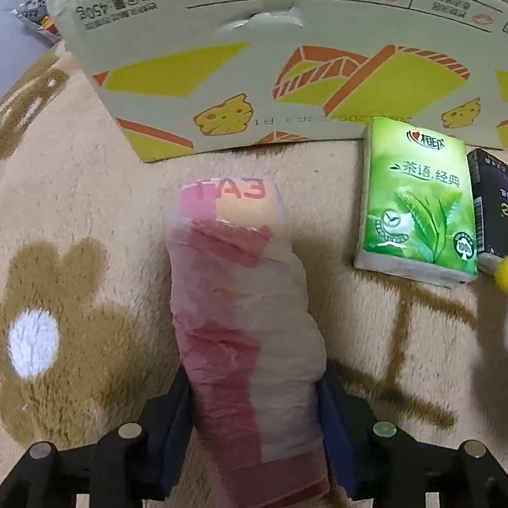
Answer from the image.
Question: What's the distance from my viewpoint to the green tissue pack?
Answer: Approximately 0.112 m.

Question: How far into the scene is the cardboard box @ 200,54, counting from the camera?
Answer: Approximately 0.089 m.

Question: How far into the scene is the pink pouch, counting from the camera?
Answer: Approximately 0.101 m.

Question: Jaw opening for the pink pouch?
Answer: Approximately 0.049 m.

